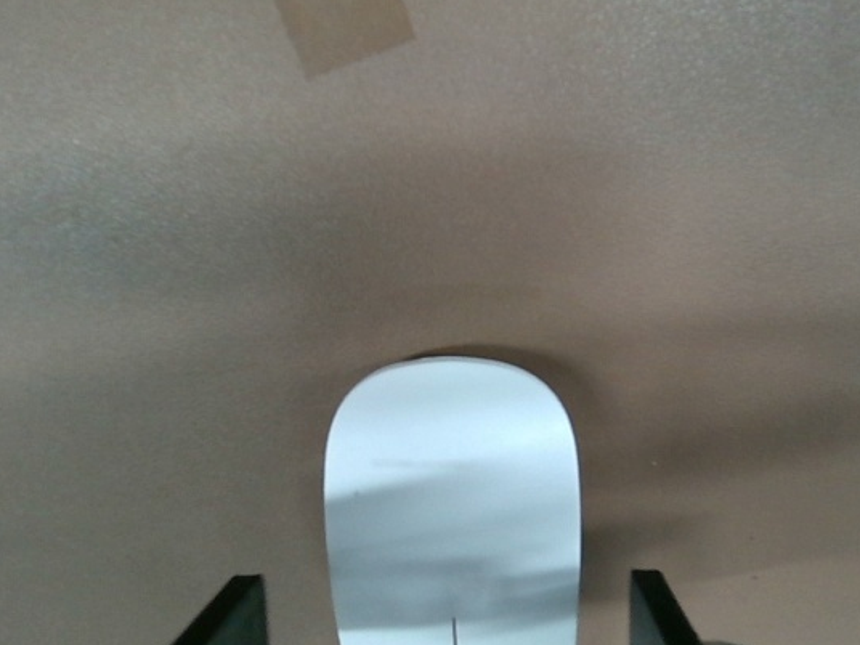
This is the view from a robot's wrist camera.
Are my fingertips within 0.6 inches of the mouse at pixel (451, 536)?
no
